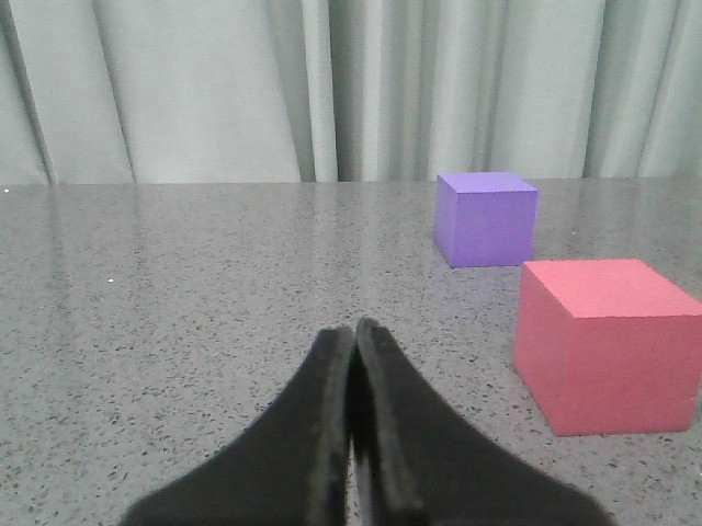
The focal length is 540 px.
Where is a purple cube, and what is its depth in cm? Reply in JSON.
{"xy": [486, 208], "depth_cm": 39.5}
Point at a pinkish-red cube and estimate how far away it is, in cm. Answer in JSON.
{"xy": [608, 344], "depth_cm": 22.3}
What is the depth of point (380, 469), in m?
0.07
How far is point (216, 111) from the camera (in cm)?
62.9
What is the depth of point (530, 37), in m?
0.63
